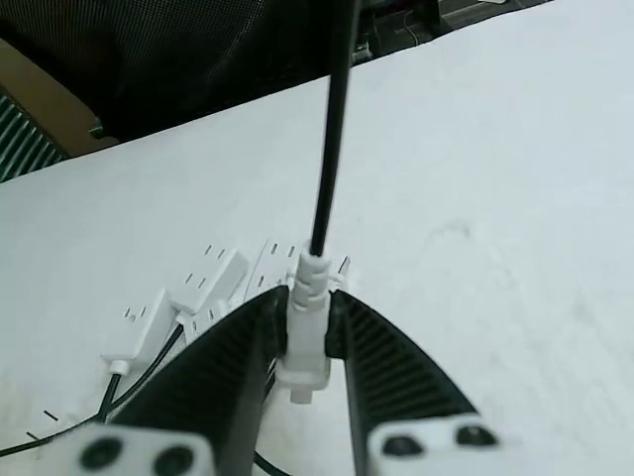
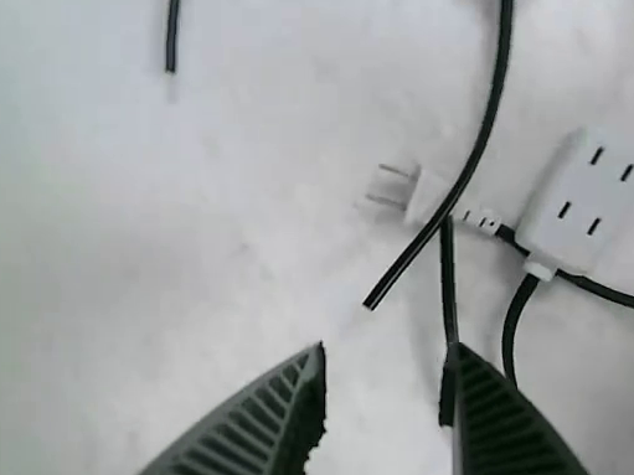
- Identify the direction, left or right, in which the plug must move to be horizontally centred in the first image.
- Right
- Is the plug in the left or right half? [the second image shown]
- Right
